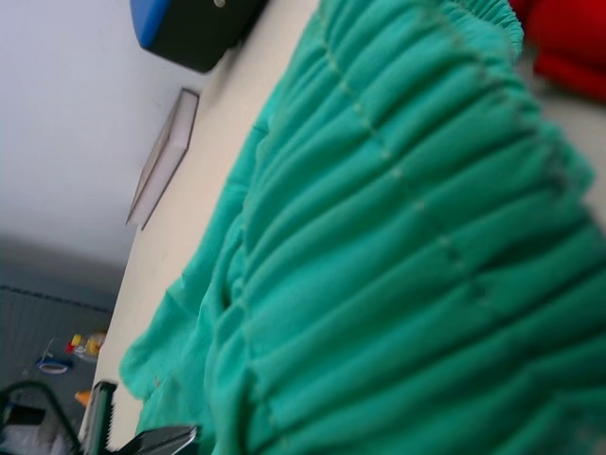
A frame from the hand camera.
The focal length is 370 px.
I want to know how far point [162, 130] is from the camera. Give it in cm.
~79.0 centimetres
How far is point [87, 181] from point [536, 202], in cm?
~98.7 centimetres
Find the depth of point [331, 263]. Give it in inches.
~3.3 inches
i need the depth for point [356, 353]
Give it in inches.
~3.0 inches
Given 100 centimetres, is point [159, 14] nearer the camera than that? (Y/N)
Y
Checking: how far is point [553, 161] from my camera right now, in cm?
~7.1 centimetres
